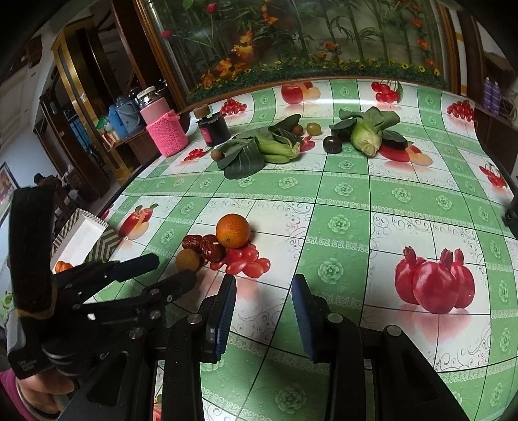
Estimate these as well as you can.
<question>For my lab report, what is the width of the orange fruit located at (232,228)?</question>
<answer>Probably around 3.1 cm.</answer>
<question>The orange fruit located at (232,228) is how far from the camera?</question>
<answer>Roughly 17.3 cm from the viewpoint.</answer>
